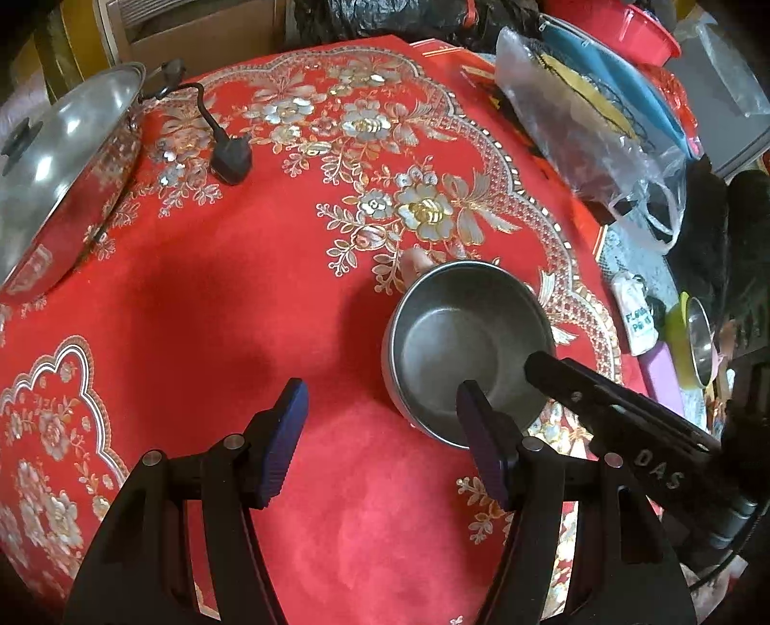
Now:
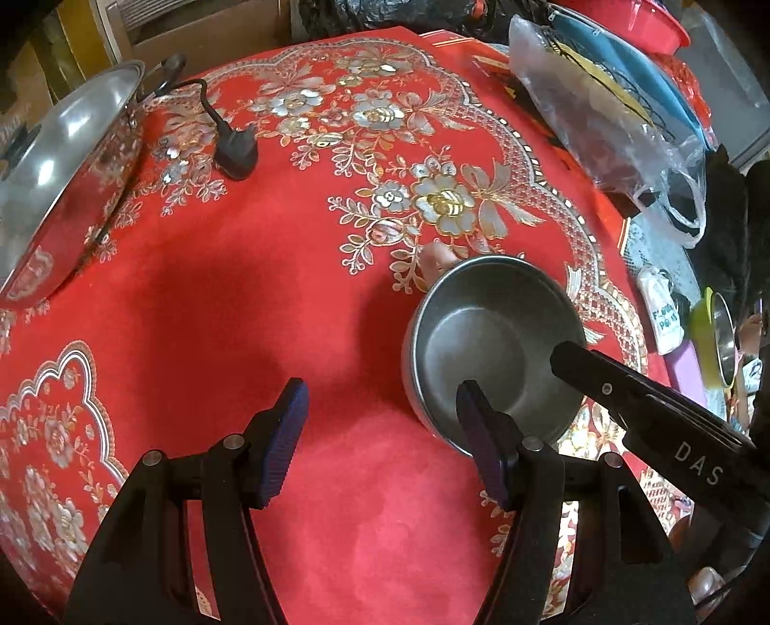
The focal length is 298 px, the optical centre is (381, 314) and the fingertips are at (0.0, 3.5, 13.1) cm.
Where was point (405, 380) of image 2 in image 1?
[385, 375]
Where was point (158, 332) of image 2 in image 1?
[155, 330]
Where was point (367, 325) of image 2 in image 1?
[350, 324]
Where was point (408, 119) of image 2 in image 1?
[394, 129]
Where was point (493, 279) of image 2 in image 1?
[467, 282]
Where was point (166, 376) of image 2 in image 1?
[163, 372]
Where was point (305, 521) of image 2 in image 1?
[291, 507]
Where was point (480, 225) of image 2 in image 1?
[458, 232]
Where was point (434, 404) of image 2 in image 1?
[413, 397]
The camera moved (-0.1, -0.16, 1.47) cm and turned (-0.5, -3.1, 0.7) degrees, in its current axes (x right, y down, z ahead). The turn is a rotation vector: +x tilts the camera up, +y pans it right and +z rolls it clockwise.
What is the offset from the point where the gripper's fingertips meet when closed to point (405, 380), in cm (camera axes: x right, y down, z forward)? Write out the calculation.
Same point in image 1: (385, 375)
Lens distortion: small
Corrected for the turn = (385, 375) rotated by (0.5, 3.1, -0.7) degrees = (402, 372)
Disparity in y = 372 - 380 = -8 px, too small to triangulate
Depth ~ 13.5 cm
Right of the camera = (x - centre x) * depth / focal length = (405 - 381) * 13.5 / 298 = 1.1 cm
Down from the camera = (y - centre y) * depth / focal length = (380 - 314) * 13.5 / 298 = 3.0 cm
From the fingertips = (right, down, depth) - fingertips = (1.1, 3.0, 13.5) - (0.0, 3.5, 13.1) = (1.1, -0.5, 0.4) cm
Would closing now pinch that exact spot? maybe
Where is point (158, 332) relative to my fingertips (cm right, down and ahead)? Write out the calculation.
Same point in image 1: (155, 330)
Lens distortion: too large to triangulate
Depth ~ 14.9 cm
Right of the camera ~ -14.1 cm
Down from the camera ~ 1.1 cm
From the fingertips = (right, down, depth) - fingertips = (-14.1, 1.1, 14.9) - (0.0, 3.5, 13.1) = (-14.1, -2.4, 1.8) cm
Would closing now pinch that exact spot? no
